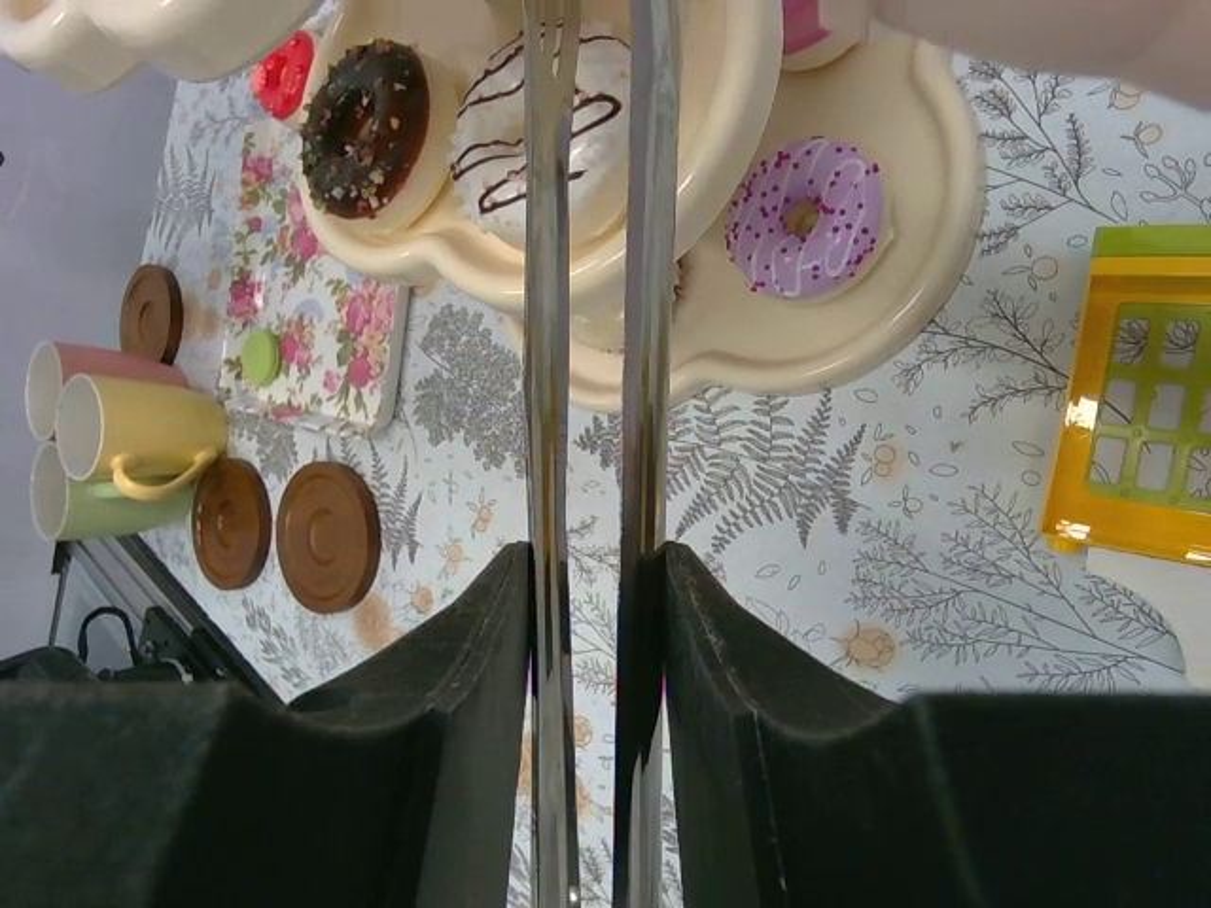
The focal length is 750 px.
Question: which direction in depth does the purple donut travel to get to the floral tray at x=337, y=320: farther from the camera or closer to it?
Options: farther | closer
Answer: farther

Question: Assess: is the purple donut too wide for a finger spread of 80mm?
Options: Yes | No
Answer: No

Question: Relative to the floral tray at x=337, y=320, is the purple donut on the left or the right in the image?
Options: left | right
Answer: right

